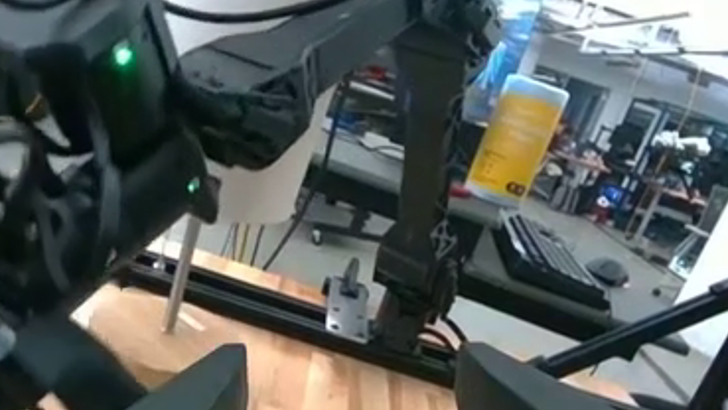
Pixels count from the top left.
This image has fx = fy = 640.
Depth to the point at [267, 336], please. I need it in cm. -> about 68.3cm
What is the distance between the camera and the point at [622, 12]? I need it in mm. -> about 4529mm
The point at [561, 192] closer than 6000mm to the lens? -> yes
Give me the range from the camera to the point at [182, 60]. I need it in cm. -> about 33.1cm
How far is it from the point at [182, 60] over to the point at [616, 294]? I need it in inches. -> about 37.3in
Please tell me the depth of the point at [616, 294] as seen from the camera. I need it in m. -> about 1.097m
